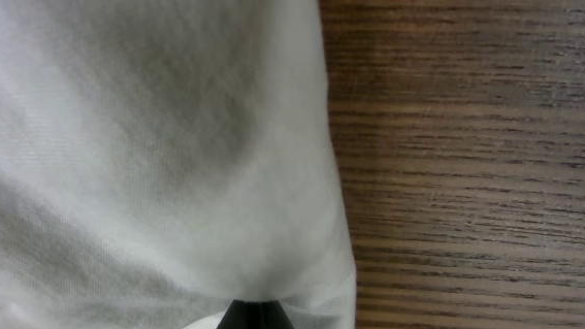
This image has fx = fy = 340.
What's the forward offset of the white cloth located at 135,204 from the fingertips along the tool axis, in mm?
5 millimetres
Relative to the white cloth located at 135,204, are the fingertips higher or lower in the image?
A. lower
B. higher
A
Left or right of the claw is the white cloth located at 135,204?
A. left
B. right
A
